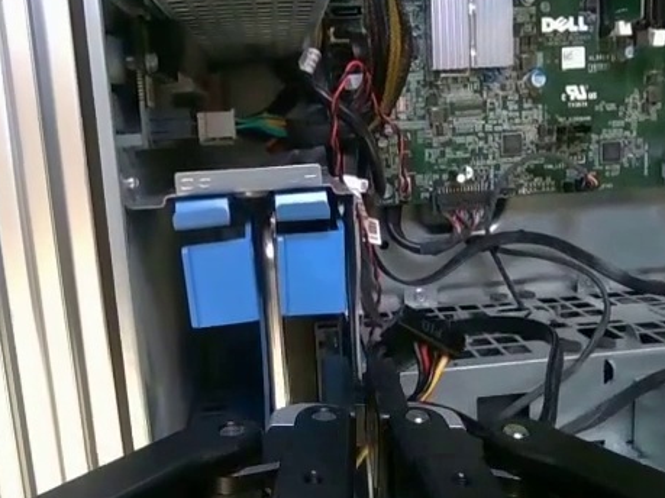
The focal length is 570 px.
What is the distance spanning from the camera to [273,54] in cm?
28.0

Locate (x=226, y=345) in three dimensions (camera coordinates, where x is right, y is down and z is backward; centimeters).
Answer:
(-5.9, 5.4, -32.3)

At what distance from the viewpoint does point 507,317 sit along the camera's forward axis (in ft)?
0.946

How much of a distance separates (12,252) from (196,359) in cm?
14.3

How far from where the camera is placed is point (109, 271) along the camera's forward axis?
0.535ft

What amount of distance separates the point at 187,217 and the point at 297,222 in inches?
1.32

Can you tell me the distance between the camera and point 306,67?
275 millimetres

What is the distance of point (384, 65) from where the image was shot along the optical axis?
0.793 ft

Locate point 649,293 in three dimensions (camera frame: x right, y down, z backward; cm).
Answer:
(17.2, 2.4, -31.4)

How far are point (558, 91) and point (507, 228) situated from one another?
8.1 cm

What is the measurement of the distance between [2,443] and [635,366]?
359 millimetres

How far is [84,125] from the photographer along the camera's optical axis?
0.507 ft

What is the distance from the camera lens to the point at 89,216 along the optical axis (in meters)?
0.329

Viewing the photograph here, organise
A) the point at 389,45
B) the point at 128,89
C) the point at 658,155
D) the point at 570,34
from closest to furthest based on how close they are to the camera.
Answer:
the point at 128,89 < the point at 389,45 < the point at 570,34 < the point at 658,155

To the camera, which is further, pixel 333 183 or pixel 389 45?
pixel 389 45

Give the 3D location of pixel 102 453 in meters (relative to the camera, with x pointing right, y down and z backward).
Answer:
(-0.145, 0.128, -0.361)

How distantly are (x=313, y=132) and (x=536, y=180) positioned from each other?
14.7 centimetres

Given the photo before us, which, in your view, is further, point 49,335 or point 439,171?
point 49,335

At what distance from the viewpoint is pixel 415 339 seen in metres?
0.185

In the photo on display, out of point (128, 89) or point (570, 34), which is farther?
point (570, 34)

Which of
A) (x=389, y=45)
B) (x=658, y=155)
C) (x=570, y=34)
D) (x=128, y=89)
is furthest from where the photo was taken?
(x=658, y=155)

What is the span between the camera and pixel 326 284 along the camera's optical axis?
0.181 meters

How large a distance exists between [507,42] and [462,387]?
0.180m
